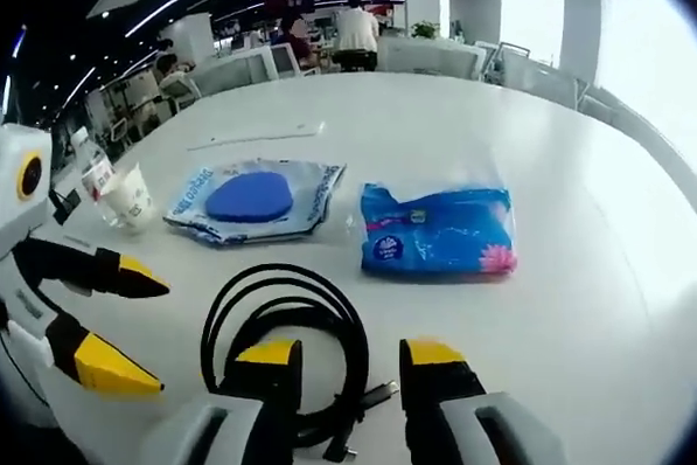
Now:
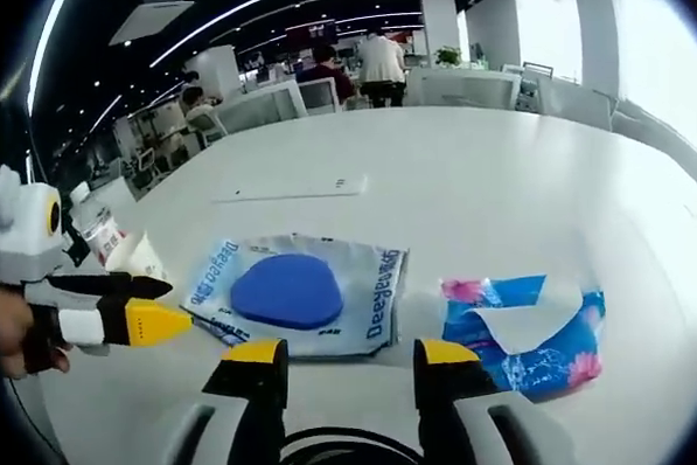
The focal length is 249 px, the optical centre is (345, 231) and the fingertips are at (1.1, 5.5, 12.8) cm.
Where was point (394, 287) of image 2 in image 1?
[330, 185]
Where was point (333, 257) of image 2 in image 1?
[288, 172]
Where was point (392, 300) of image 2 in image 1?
[328, 193]
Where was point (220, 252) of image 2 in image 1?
[198, 177]
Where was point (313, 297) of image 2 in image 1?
[269, 199]
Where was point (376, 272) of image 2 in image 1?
[320, 180]
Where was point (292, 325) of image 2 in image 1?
[252, 219]
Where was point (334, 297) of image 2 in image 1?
[286, 197]
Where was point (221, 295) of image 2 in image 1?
[197, 206]
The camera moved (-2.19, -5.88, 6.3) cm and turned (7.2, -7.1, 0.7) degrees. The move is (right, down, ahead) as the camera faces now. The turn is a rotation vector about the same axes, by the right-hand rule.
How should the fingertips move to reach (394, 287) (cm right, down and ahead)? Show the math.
Same point in image 1: (330, 185)
Lens distortion: small
Without the rotation = (330, 185) rotated by (-7.2, 7.1, -0.7) degrees = (361, 217)
Shift in y = 217 - 287 = -70 px
Pixels from centre = 217 - 231 = -14 px
Depth = (focal length × move down - pixels from centre × move ahead) / shift = (249 × (-5.88) - (-14) × 6.3) / (-70) = (-1464.12 - (-88.2)) / (-70) = -1375.92 / (-70) = 19.7 cm
Right of the camera ≈ 3.9 cm
Down from the camera ≈ 4.6 cm
Offset = (right, down, depth) - fingertips = (3.9, 4.6, 19.7) - (1.1, 5.5, 12.8) = (2.8, -0.9, 6.9) cm
Is that point where the fingertips would close? no
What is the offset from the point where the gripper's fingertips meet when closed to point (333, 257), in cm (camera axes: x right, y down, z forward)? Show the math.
Same point in image 1: (288, 172)
Lens distortion: too large to triangulate
Depth by eye ≈ 24.2 cm
Right of the camera = (x - centre x) × depth / focal length = (333 - 345) × 24.2 / 249 = -1.2 cm
Down from the camera = (y - centre y) × depth / focal length = (257 - 231) × 24.2 / 249 = 2.5 cm
Offset = (right, down, depth) - fingertips = (-1.2, 2.5, 24.2) - (1.1, 5.5, 12.8) = (-2.3, -3.0, 11.4) cm
Is that point where the fingertips would close? no
